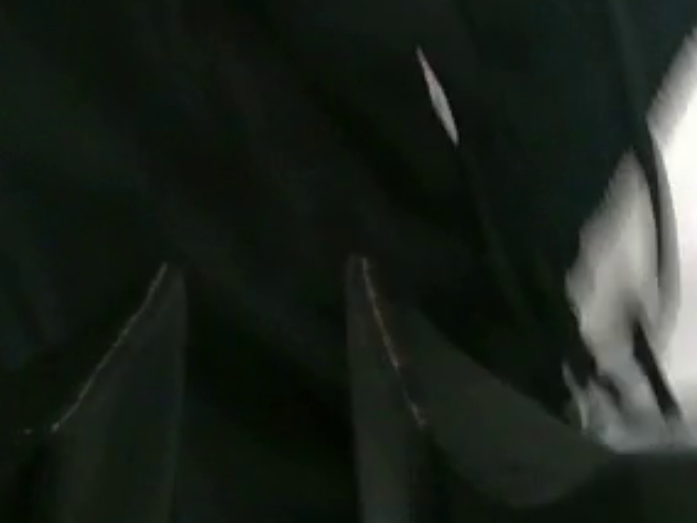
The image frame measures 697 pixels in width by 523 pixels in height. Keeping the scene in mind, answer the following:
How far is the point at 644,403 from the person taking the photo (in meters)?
0.29

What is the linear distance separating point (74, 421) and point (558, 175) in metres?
0.20

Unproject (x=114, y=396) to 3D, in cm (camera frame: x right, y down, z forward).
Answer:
(-2.2, 1.3, 9.3)

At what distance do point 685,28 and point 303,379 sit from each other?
0.14m

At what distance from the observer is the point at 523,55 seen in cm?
24.8

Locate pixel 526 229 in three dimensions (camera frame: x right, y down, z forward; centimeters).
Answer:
(4.8, -0.9, 26.9)

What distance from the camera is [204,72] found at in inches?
10.17

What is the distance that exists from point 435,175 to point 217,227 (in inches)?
2.50

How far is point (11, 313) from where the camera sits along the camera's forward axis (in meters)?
0.30

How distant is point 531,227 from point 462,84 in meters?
0.04

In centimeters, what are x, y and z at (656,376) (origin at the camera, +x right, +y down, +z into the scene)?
(8.9, 3.3, 29.2)

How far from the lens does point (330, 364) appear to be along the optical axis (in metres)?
0.29

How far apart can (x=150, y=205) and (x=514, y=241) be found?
0.10 metres

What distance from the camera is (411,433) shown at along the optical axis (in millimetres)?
85

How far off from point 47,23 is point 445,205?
0.390 feet

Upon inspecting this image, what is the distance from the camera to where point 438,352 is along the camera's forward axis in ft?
0.35

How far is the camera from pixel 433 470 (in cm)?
7.5

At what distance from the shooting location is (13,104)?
26.8 cm
